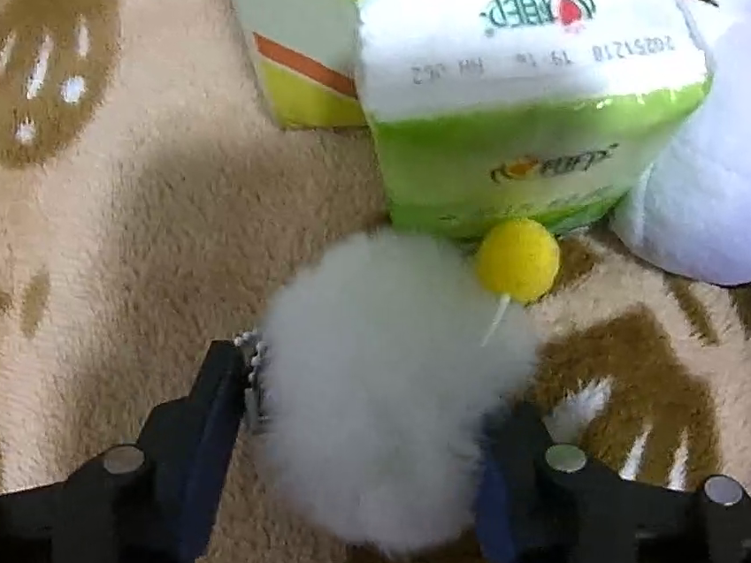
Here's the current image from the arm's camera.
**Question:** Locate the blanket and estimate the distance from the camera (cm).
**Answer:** x=16, y=259, 16.2 cm

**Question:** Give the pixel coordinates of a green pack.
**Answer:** x=529, y=100

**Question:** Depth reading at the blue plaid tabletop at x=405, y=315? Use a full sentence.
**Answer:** I don't see any blue plaid tabletop in this image.

